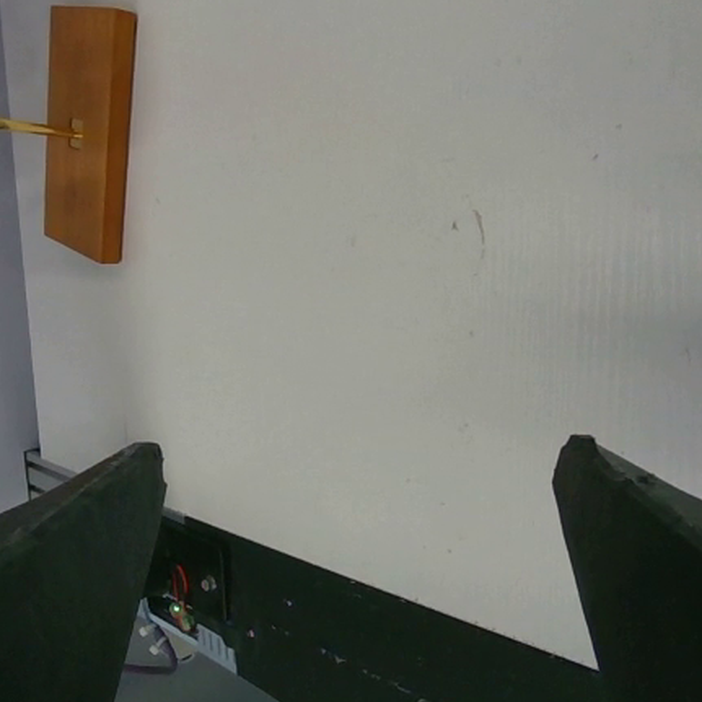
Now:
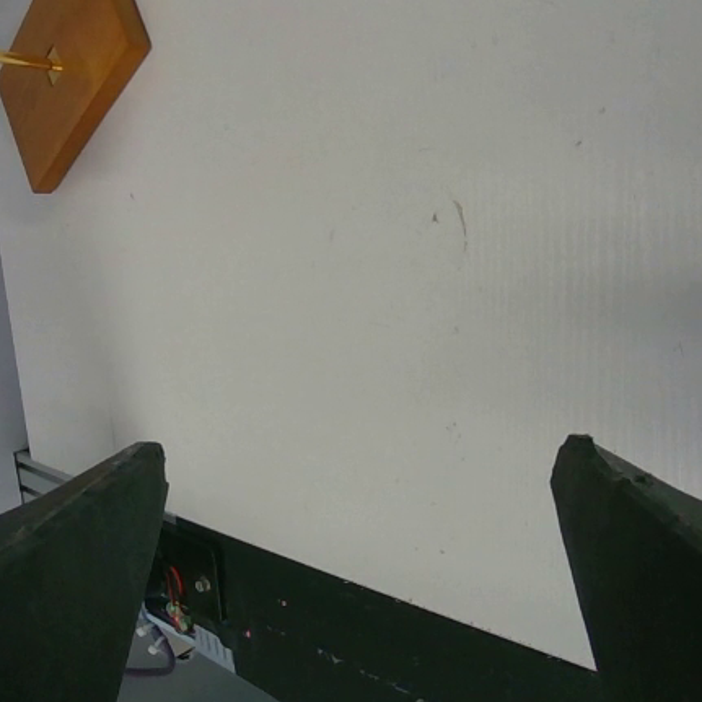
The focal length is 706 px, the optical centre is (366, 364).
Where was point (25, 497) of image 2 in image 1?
[30, 496]
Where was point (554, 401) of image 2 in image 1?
[564, 404]
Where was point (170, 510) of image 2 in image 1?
[177, 509]
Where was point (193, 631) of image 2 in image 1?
[196, 630]
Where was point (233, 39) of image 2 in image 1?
[263, 53]
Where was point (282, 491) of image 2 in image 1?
[292, 490]
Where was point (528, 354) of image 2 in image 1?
[540, 358]
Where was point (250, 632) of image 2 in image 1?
[254, 632]
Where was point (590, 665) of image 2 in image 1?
[592, 664]
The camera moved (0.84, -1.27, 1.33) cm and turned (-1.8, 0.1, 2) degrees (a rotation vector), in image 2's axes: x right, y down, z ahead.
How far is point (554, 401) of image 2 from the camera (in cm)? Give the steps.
Same point in image 1: (564, 404)
Lens distortion: small
With the camera's turn undone = (564, 404) rotated by (1.8, -0.1, -2) degrees = (563, 375)
Parallax in y = 375 - 401 = -26 px
Pixels from centre = 375 - 364 = 11 px
Depth = (focal length × move down - pixels from centre × move ahead) / parallax = (706 × (-1.27) - 11 × 1.33) / (-26) = (-896.62 - 14.63) / (-26) = -911.25 / (-26) = 35.0 cm
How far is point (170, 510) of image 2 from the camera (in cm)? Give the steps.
Same point in image 1: (177, 509)
Lens distortion: small
With the camera's turn undone = (177, 509) rotated by (1.8, -0.1, -2) degrees = (182, 493)
Parallax in y = 493 - 510 = -17 px
Pixels from centre = 493 - 364 = 129 px
Depth = (focal length × move down - pixels from centre × move ahead) / parallax = (706 × (-1.27) - 129 × 1.33) / (-17) = (-896.62 - 171.57) / (-17) = -1068.19 / (-17) = 62.8 cm
